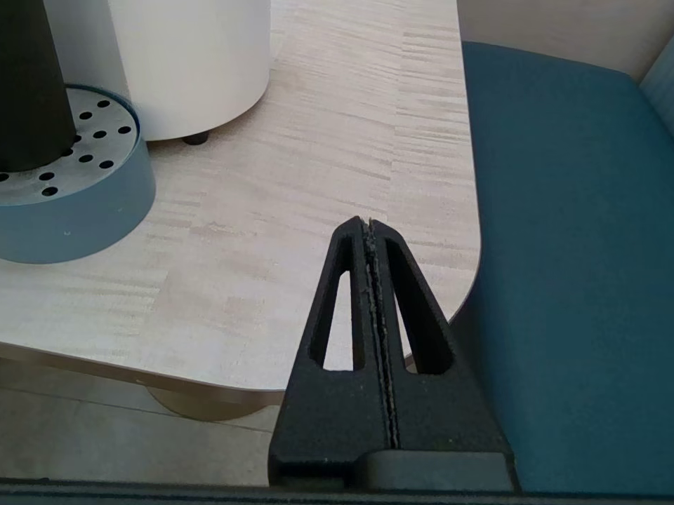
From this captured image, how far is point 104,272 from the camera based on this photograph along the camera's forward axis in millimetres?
269

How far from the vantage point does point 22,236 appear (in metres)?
0.247

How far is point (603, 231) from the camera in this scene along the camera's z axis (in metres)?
0.753

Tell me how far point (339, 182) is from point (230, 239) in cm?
9.4

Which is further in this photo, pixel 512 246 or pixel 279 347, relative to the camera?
pixel 512 246

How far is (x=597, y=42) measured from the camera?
117.8 cm

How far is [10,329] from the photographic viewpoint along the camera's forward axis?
0.782 feet

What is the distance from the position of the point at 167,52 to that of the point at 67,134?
0.273 ft

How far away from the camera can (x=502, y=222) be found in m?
0.749

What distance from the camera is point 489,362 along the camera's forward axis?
0.591m

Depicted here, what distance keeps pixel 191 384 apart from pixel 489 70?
106.8 cm

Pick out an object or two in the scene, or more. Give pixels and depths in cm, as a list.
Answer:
- perforated drip tray (40, 203): 23.5 cm

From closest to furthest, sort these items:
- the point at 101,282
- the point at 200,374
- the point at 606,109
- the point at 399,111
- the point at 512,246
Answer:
1. the point at 200,374
2. the point at 101,282
3. the point at 399,111
4. the point at 512,246
5. the point at 606,109

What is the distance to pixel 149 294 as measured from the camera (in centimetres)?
26.2

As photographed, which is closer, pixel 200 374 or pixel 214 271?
pixel 200 374

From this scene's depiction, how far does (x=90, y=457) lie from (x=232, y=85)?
87.2 cm

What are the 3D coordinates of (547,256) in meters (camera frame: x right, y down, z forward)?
(0.324, 0.006, 0.707)

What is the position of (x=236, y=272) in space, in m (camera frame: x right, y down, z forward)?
(-0.063, 0.012, 0.279)
